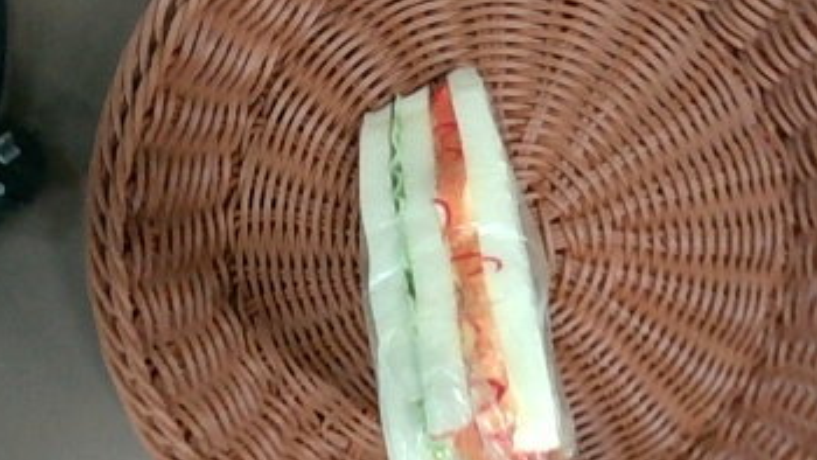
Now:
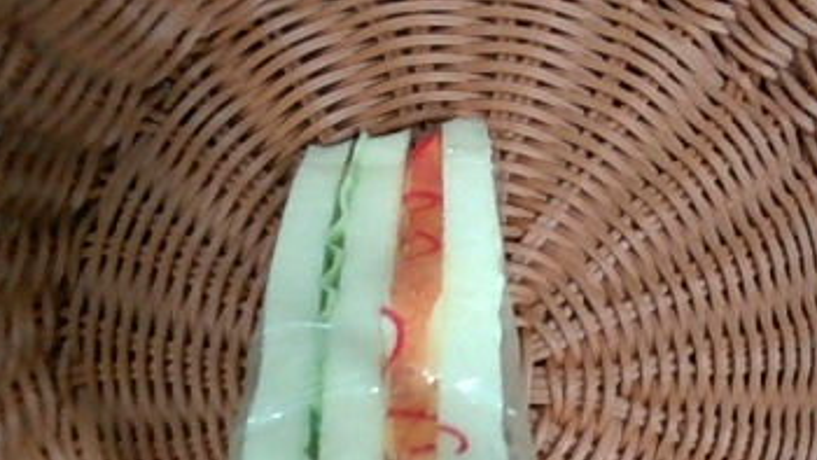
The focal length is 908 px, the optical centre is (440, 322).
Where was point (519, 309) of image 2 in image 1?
[531, 187]
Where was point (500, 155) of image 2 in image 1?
[493, 86]
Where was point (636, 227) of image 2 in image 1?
[599, 111]
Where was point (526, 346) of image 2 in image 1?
[541, 210]
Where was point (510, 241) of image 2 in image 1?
[513, 142]
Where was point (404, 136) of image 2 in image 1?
[425, 90]
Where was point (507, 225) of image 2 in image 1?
[509, 131]
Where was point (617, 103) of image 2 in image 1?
[564, 29]
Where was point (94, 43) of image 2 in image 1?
[213, 84]
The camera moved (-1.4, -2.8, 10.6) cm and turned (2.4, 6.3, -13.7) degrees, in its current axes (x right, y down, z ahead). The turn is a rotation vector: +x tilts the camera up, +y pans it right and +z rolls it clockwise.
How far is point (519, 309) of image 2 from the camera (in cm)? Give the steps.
Match in image 1: (531, 187)
Lens distortion: small
Without the rotation = (531, 187) rotated by (-2.4, -6.3, 13.7) degrees = (456, 239)
Shift in y = 239 - 309 = -70 px
Pixels from centre = 239 - 322 = -83 px
Depth = (focal length * move down - pixels from centre * move ahead) / shift = (908 * (-2.8) - (-83) * 10.6) / (-70) = (-2542.4 - (-879.8)) / (-70) = -1662.6 / (-70) = 23.8 cm
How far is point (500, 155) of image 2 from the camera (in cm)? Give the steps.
Match in image 1: (493, 86)
Lens distortion: small
Without the rotation = (493, 86) rotated by (-2.4, -6.3, 13.7) degrees = (443, 134)
Shift in x = 443 - 500 = -57 px
Pixels from centre = 443 - 440 = 3 px
Depth = (focal length * move right - pixels from centre * move ahead) / shift = (908 * (-1.4) - 3 * 10.6) / (-57) = (-1271.2 - 31.8) / (-57) = -1303 / (-57) = 22.9 cm
